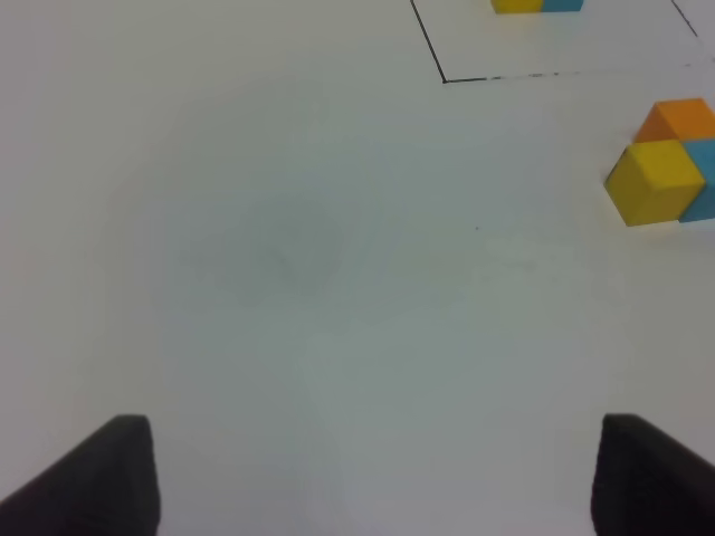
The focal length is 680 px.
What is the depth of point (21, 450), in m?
0.341
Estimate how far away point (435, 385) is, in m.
0.382
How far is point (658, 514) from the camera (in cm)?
10.1
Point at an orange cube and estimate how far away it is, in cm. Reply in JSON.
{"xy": [686, 120], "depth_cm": 45.5}
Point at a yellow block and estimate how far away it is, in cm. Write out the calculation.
Pixel: (654, 183)
Edges: (631, 145), (675, 219)
Apparent span = sqrt((675 - 631)^2 + (219 - 145)^2) = 86 px
Actual span: about 5.9 cm
Depth = focal length * actual span / apparent span = 680 * 5.9 / 86 = 46.7 cm
